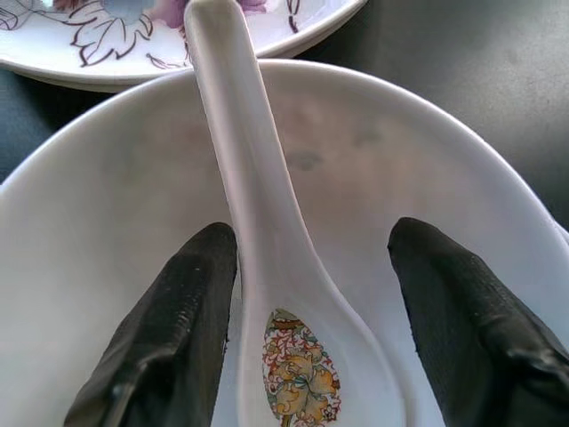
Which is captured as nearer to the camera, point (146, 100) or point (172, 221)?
point (146, 100)

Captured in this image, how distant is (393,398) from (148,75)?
127mm

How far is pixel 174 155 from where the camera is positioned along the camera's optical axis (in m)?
0.11

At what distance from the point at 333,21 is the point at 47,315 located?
0.412 feet

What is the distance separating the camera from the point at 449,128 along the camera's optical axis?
98 mm

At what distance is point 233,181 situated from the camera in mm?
101

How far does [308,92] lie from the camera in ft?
0.34

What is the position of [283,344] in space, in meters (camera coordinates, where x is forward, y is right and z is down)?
(0.114, -0.001, 0.043)

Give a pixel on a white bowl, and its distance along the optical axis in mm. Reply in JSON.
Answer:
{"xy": [427, 178], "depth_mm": 107}

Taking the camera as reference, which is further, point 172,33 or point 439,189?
point 172,33

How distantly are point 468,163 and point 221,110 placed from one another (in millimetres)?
68

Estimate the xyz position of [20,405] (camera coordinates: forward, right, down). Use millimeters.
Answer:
(92, -67, 50)

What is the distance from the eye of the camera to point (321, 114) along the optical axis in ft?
0.35

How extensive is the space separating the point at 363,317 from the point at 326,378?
2.2 centimetres

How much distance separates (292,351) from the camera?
113mm

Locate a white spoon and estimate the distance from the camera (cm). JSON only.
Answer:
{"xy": [268, 266], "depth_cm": 10.8}

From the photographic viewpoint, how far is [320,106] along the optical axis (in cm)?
10.5

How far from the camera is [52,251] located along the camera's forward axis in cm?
9.8
